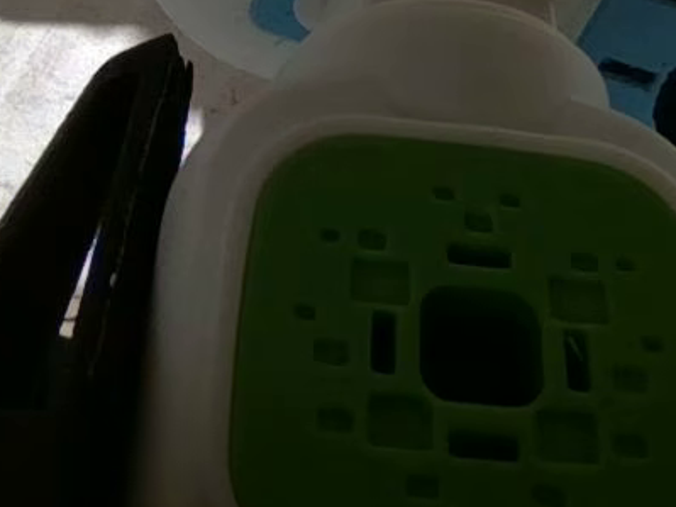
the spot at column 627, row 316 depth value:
84 millimeters
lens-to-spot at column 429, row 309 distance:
83 millimeters
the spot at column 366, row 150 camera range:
87 millimeters
